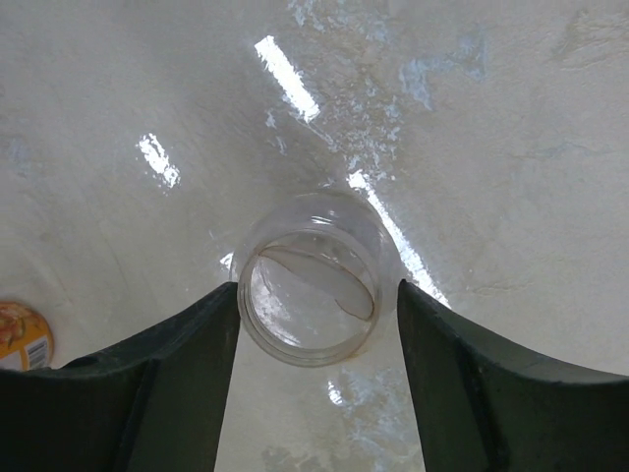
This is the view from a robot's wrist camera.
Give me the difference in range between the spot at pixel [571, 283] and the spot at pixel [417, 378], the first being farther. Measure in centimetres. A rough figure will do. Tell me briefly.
Depth-wise, the spot at pixel [571, 283] exceeds the spot at pixel [417, 378] by 15 centimetres.
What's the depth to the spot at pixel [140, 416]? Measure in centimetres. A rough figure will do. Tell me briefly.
The distance from the camera to the spot at pixel [140, 416] is 7 centimetres.
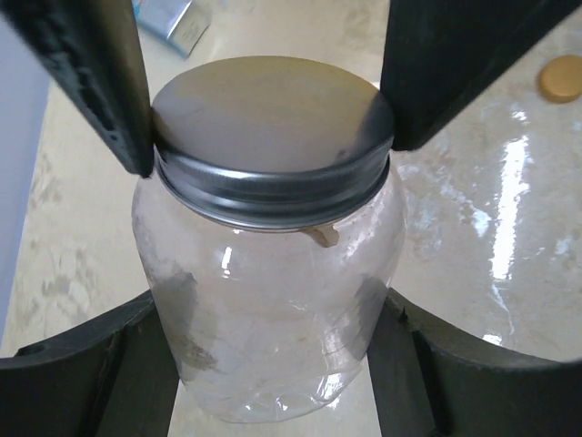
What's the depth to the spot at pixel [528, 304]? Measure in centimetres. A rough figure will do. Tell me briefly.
The distance from the camera to the spot at pixel [528, 304] is 31 centimetres.
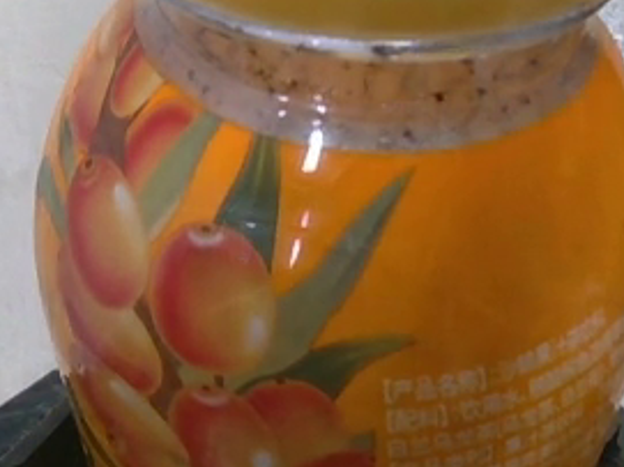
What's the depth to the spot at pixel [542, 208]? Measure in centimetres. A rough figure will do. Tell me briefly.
The distance from the camera to the spot at pixel [542, 208] is 7 centimetres.
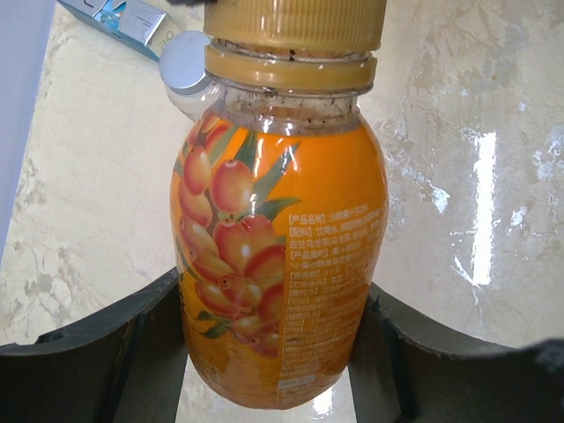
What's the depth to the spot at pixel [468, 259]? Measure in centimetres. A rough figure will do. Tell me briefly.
The distance from the camera to the spot at pixel [468, 259] is 32 centimetres.
